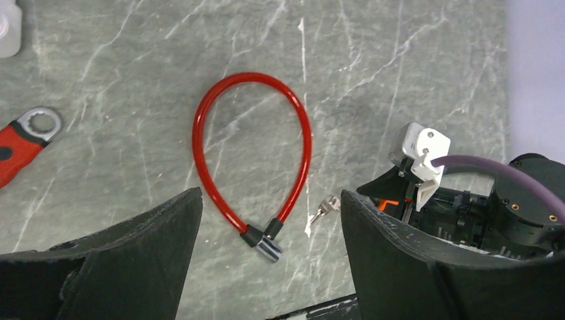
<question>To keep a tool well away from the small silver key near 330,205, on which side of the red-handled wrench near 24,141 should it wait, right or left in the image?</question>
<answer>left</answer>
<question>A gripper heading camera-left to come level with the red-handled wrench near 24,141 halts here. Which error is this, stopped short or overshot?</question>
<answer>stopped short</answer>
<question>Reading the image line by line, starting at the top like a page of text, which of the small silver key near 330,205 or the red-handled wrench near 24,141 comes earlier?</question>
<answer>the red-handled wrench</answer>
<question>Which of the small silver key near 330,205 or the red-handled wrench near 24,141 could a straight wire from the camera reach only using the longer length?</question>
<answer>the small silver key</answer>
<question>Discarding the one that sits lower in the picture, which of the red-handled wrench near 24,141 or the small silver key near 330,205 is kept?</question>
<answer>the red-handled wrench</answer>
